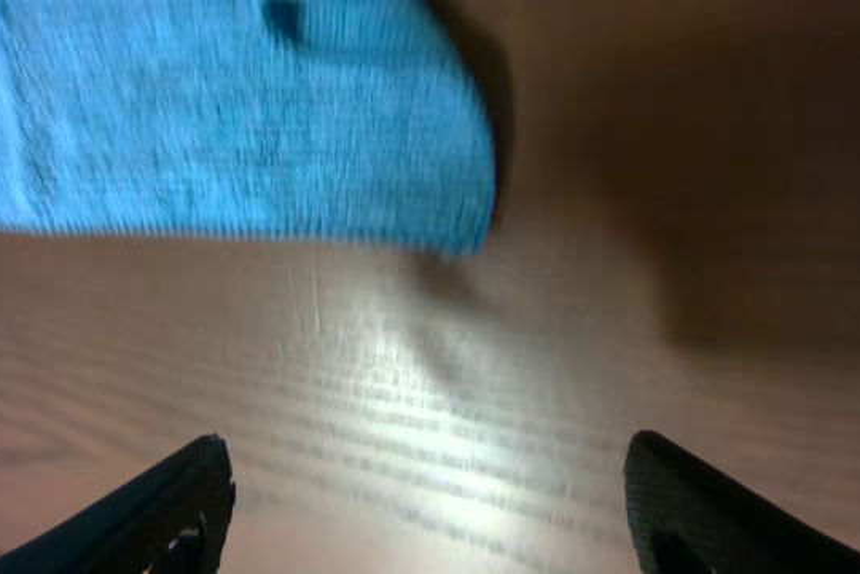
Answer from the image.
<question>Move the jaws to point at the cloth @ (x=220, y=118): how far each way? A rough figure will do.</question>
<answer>2 inches left, 2 inches up.</answer>
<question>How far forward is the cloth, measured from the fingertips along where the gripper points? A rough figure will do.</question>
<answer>3 inches.</answer>
